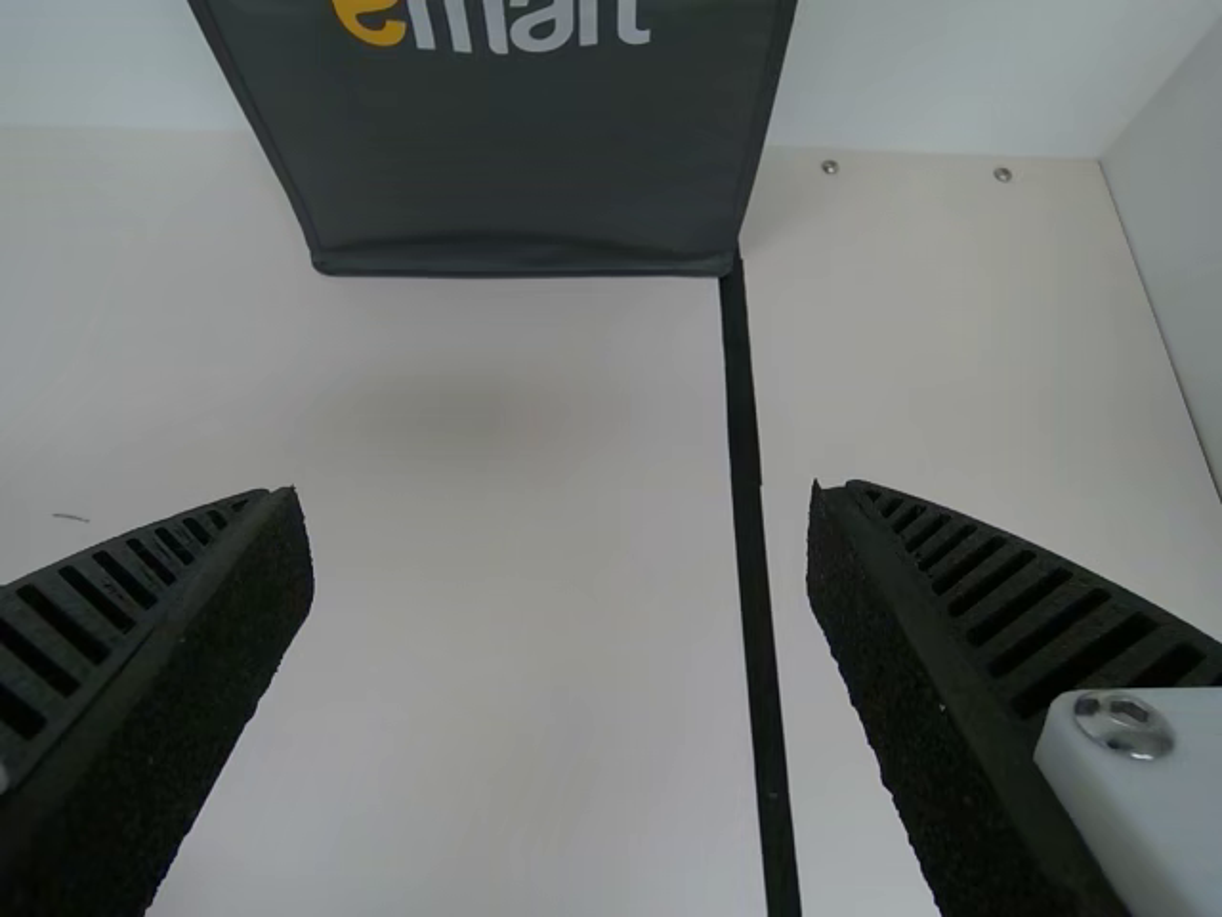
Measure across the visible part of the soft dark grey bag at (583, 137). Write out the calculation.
Actual size ≈ 28.8 cm
Edge pixels: (260, 137), (762, 137)
Apparent size = 762 − 260 = 502 px
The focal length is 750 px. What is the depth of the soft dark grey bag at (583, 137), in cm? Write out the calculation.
Depth = focal length × actual size / apparent size = 750 × 28.8 / 502 = 43.0 cm
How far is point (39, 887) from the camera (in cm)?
6.3
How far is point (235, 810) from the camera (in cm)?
38.2
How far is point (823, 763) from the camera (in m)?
0.405
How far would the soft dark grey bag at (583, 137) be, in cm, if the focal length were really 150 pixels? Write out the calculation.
Depth = focal length × actual size / apparent size = 150 × 28.8 / 502 = 8.6 cm
